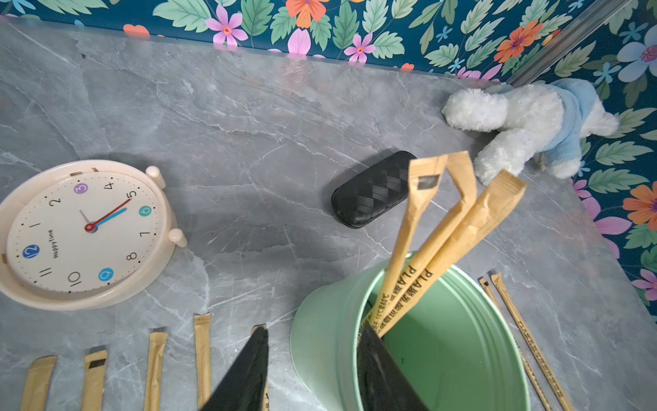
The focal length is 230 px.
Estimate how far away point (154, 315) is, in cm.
21.5
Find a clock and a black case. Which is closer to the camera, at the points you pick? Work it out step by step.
Clock: at (90, 234), depth ≈ 20.1 cm
Black case: at (377, 189), depth ≈ 29.7 cm
Depths: 20.1 < 29.7
Closer: clock
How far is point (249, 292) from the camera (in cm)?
24.4
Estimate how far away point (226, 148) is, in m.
0.300
